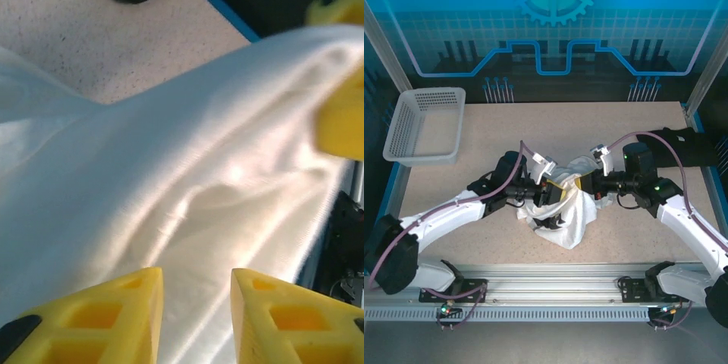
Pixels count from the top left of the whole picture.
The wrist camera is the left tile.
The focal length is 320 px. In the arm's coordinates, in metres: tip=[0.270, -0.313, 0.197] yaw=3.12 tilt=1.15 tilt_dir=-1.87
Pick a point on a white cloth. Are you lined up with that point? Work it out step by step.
White cloth: pixel (136, 178)
Where the gripper would land, going straight down: (167, 296)
Offset right in the image ≈ -0.025 m
Offset up in the image ≈ 0.022 m
Image right, in the arm's axes = (cos(yaw), sin(yaw)) = (cos(3.12), sin(3.12)) = (-1.000, 0.022)
Image up, in the arm's axes = (-sin(yaw), cos(yaw)) = (-0.022, -1.000)
Move = offset right · image right + offset up · image up = -0.025 · (-1.000, 0.022) + 0.022 · (-0.022, -1.000) = (0.025, -0.023) m
Goal = tip + move = (0.270, -0.313) + (0.025, -0.023) = (0.295, -0.336) m
Distance to move = √(0.025² + (-0.023)²) = 0.034 m
Lined up (within 0.02 m)? 0.034 ≥ 0.02, so no
